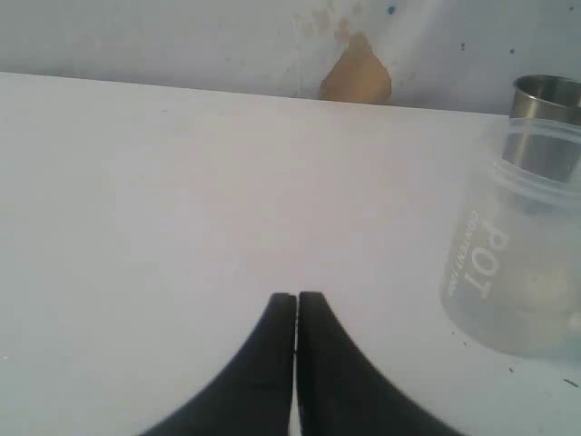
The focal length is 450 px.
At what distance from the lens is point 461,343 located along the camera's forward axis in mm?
314

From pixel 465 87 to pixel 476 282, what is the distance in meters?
0.489

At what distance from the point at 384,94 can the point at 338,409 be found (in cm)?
69.6

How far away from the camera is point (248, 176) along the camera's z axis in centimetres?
49.0

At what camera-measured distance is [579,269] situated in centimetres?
26.2

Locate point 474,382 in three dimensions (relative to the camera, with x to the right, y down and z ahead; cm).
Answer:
(11.8, 11.8, 28.8)

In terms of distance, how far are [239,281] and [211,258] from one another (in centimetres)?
3.6

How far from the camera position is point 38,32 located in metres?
0.696

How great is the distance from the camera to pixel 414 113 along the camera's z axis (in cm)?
68.3

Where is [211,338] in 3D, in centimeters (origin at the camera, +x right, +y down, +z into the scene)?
(-5.3, 9.5, 30.5)

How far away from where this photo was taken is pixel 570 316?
0.298 meters

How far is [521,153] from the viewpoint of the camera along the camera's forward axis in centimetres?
32.7

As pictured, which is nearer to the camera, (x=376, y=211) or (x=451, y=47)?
(x=376, y=211)

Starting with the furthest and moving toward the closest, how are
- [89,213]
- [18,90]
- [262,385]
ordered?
1. [18,90]
2. [89,213]
3. [262,385]

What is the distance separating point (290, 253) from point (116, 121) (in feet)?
1.113

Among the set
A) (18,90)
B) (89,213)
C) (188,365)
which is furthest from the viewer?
(18,90)

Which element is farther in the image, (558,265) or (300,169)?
(300,169)

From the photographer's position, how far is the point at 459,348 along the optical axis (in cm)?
31.1

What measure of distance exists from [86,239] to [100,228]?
0.054 feet

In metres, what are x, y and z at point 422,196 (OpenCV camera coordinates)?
(0.143, -0.001, 0.478)

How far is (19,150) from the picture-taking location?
19.96 inches

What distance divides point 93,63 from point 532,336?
27.68 inches

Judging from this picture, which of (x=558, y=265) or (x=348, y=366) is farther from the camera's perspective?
(x=558, y=265)
